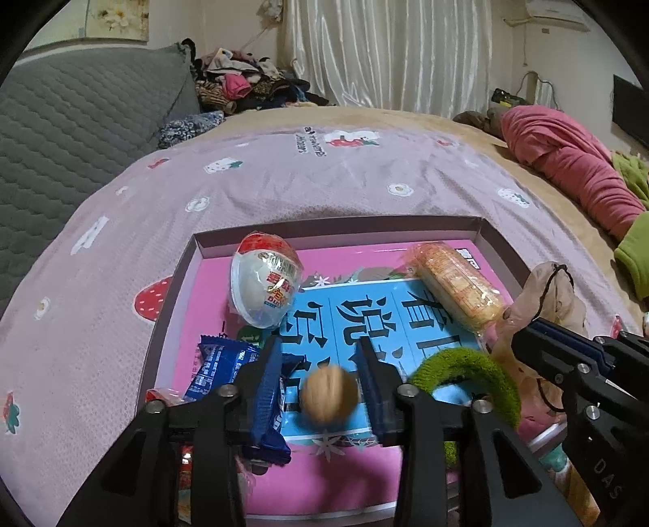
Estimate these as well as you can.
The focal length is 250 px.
How wide is the toy egg near [265, 284], for grasping purposes?
Options: 2.2 centimeters | 4.8 centimeters | 1.0 centimeters | 0.5 centimeters
Answer:
4.8 centimeters
How far away from the viewer does the cracker pack near [459, 284] sit?
Options: 30.8 centimeters | 16.8 centimeters
Answer:
16.8 centimeters
Which of the blurred walnut near [330, 394] and the purple strawberry-print blanket near [284, 170] is the camera farther from?
Options: the blurred walnut | the purple strawberry-print blanket
Answer:
the purple strawberry-print blanket
closer one? the toy egg near [265, 284] / the shallow box near [337, 231]
Options: the toy egg | the shallow box
Answer:
the toy egg
How far away from the viewer does the blue snack wrapper near [226, 364] sit?
Options: 27.8 centimeters | 125.8 centimeters | 59.2 centimeters | 13.1 centimeters
Answer:
13.1 centimeters
